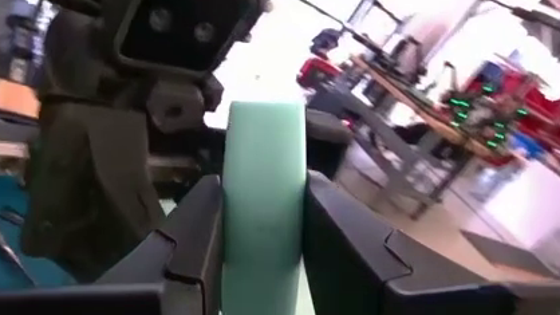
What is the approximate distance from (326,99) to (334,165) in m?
3.991

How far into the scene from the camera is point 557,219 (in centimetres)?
498.0

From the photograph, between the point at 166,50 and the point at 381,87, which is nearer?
the point at 166,50

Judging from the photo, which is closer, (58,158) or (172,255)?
(172,255)

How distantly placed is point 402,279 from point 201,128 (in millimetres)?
117

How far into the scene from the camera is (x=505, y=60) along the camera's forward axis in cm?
440.9

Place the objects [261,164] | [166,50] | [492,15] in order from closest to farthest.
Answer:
[261,164]
[166,50]
[492,15]

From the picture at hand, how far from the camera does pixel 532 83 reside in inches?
160.29

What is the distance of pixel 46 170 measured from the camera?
0.402ft

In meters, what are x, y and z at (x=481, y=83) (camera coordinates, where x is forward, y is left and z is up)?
(4.061, -1.770, 0.659)

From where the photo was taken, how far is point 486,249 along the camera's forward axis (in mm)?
4401

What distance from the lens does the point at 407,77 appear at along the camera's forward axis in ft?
14.767

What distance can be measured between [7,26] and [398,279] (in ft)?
8.941

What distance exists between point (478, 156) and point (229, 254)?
400.3 centimetres

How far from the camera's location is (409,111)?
402.8cm

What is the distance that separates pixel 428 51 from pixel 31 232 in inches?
197.85

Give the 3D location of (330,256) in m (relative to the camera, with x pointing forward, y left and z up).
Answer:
(0.086, -0.009, -0.019)

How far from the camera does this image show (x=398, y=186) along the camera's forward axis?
3.884 meters

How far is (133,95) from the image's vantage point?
155 mm

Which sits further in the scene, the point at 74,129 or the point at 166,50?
the point at 166,50

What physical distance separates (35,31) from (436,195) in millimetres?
3436

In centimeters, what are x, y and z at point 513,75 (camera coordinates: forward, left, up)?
(407.4, -205.0, 72.9)

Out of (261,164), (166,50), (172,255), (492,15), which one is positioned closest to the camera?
(172,255)
